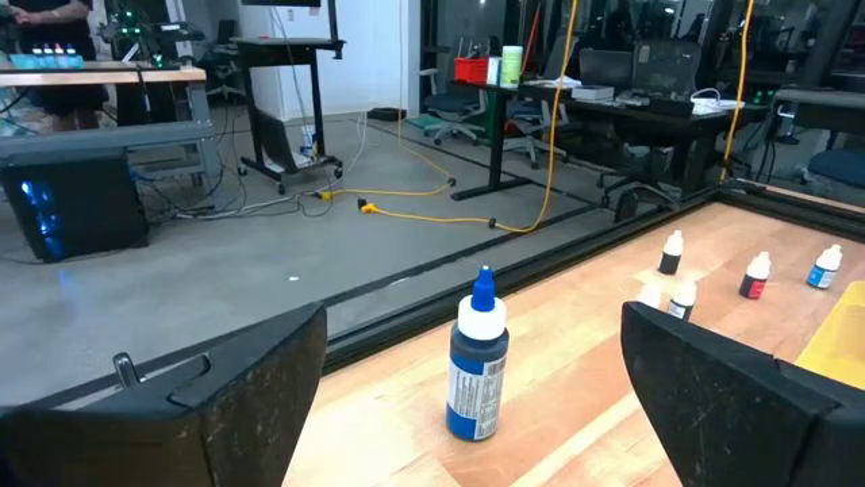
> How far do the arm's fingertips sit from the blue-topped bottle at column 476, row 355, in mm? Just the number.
144
